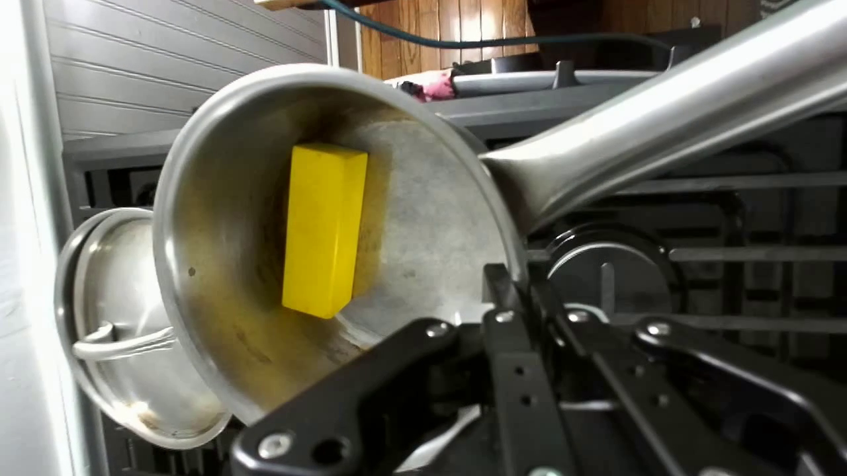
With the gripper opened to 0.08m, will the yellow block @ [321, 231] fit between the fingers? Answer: yes
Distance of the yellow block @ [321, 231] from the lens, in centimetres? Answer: Close to 21.8cm.
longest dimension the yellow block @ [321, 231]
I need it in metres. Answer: Best guess, 0.081m.
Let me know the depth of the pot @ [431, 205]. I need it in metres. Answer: It's 0.216m away.
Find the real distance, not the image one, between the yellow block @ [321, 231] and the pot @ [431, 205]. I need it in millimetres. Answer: About 51mm, straight-line.
